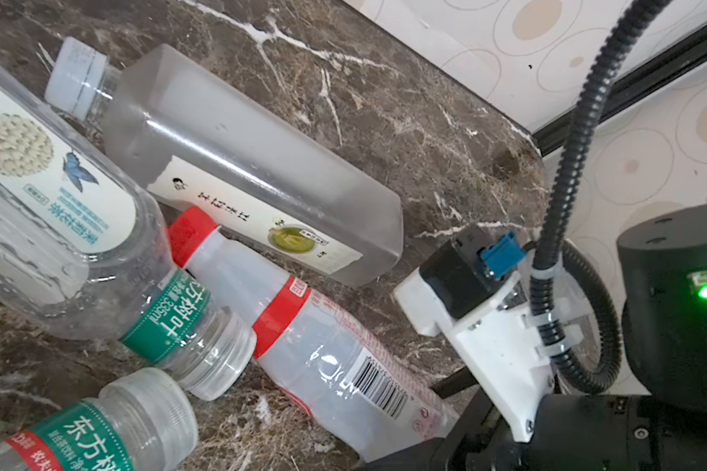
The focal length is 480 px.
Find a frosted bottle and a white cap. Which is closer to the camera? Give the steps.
Frosted bottle: at (198, 143), depth ≈ 23.2 cm
White cap: at (144, 389), depth ≈ 18.8 cm
Compare the depths: 18.8 < 23.2
Closer to the camera: white cap
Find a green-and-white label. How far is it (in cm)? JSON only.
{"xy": [159, 335], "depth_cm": 20.5}
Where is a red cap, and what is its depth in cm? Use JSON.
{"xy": [192, 227], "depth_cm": 24.4}
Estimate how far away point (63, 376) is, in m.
0.212
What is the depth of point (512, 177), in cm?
62.1
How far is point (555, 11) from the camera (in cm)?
57.6
